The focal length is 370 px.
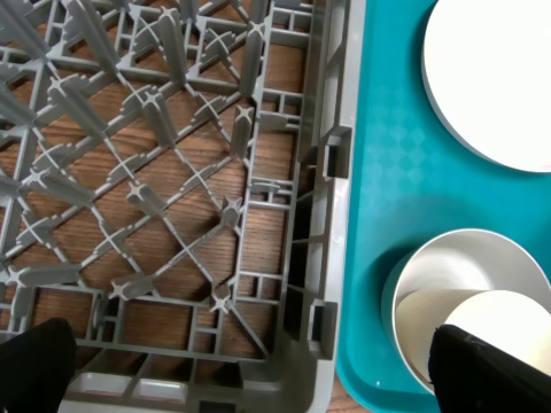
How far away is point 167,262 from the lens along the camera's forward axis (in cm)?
27.4

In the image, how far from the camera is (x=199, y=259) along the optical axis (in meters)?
0.271

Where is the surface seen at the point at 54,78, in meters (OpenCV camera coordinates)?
(-0.169, -0.098, 0.275)

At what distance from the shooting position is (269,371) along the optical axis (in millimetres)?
242

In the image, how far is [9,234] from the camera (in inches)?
9.93

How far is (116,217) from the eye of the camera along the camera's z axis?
10.76 inches

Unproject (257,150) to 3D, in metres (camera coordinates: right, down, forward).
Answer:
(-0.015, -0.044, 0.297)

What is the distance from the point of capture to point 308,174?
28.4 cm

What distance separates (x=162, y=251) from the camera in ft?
0.902

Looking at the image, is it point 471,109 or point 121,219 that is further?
point 471,109

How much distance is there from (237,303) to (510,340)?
17.0 centimetres

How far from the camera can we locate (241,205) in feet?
0.944

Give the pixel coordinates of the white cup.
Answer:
[494,334]

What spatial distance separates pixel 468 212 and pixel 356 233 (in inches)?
3.96

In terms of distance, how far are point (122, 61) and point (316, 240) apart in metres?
0.199

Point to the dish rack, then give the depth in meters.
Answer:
(116, 172), 0.263 meters

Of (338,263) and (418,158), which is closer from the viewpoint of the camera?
(338,263)

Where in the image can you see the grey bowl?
(436, 258)

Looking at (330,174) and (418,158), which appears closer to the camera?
(330,174)

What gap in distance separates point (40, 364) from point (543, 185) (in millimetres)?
387
